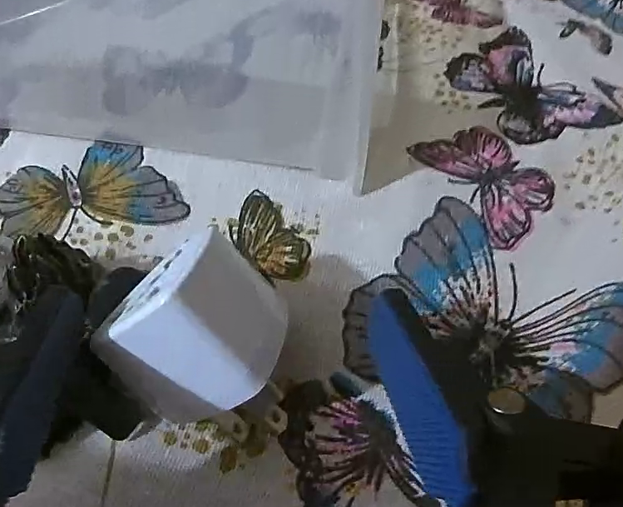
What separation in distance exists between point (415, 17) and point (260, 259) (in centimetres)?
16.4

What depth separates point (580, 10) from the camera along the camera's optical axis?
0.250m

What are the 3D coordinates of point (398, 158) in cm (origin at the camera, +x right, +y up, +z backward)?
(3.2, 3.3, -18.3)

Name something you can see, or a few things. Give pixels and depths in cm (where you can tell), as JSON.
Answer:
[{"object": "white plug adapter", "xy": [195, 336], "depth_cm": 10.0}, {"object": "clear plastic bin", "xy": [137, 37]}]

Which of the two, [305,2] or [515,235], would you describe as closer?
[305,2]

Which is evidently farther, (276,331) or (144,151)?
(144,151)

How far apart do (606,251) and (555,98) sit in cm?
8.3

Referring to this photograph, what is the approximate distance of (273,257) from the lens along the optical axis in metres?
0.159

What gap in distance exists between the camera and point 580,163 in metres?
0.180

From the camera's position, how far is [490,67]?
218 millimetres

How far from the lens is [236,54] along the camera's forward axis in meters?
0.140

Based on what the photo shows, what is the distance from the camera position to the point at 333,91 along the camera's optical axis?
145mm

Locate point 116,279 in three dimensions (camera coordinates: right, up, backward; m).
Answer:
(-0.053, -0.008, -0.135)

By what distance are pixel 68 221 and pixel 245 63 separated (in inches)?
3.27

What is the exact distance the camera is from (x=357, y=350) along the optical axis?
140 millimetres

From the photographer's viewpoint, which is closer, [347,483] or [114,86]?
[347,483]

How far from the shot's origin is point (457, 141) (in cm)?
18.9

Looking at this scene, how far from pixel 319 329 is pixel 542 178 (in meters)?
0.101
